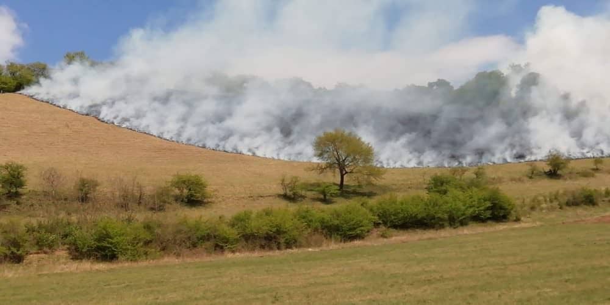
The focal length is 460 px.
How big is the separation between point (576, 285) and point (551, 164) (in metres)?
55.8

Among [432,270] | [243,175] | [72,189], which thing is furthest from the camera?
[243,175]

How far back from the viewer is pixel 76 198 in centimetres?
3884

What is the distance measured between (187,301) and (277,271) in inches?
223

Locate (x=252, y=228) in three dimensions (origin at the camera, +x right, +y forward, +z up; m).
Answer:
(-3.17, 28.23, -4.62)

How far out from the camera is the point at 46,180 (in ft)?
134

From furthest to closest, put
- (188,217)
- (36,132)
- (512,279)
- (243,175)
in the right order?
(36,132)
(243,175)
(188,217)
(512,279)

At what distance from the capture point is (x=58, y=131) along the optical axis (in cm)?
7100

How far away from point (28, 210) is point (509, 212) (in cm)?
3912

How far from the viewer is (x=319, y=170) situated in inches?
2259

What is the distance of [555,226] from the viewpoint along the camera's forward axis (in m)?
32.0

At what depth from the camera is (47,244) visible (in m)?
25.9

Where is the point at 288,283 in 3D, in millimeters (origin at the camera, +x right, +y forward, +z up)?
(-527, 15109, -4282)

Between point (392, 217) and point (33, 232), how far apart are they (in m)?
23.4

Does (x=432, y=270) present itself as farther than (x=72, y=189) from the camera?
No

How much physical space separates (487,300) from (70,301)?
11.8 meters

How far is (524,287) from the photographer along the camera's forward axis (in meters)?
12.7

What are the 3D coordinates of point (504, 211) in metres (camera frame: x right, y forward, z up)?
(16.56, 38.56, -4.89)

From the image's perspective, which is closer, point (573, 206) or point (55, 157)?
point (573, 206)

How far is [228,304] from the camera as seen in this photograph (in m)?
12.5

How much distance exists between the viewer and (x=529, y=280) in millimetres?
13531

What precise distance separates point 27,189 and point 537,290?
4253cm

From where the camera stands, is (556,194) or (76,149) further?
(76,149)
